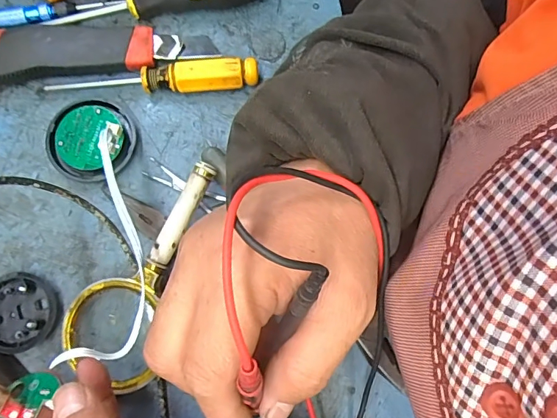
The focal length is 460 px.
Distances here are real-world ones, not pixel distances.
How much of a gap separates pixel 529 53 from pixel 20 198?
315mm

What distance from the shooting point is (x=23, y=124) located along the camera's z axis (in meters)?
0.319

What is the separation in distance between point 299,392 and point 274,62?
22.9 centimetres

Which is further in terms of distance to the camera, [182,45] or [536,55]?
[182,45]

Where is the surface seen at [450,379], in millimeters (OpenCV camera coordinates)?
(67, 66, 176)

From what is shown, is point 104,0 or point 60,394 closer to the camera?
point 60,394

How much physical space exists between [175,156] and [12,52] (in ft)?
0.422

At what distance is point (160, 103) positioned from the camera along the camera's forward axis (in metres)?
0.323

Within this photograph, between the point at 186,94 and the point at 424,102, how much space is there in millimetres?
164

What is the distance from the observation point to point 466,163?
0.721ft

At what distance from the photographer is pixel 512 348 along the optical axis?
155 millimetres

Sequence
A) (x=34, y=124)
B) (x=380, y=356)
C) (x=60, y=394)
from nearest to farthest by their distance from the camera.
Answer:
(x=60, y=394)
(x=380, y=356)
(x=34, y=124)

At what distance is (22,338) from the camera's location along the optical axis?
285 mm

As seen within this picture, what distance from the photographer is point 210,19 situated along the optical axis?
1.107 ft

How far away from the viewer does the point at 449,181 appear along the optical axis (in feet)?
0.755

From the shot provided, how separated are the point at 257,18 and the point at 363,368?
254 millimetres

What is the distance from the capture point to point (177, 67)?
308 mm

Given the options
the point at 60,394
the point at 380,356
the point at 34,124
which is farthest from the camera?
the point at 34,124

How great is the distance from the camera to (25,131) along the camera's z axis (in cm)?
31.8

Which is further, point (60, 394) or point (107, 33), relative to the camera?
point (107, 33)

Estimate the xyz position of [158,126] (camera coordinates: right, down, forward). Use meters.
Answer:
(-0.084, -0.058, 0.320)

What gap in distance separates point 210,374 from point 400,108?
0.513 feet

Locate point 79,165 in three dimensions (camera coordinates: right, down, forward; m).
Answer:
(-0.131, -0.028, 0.301)
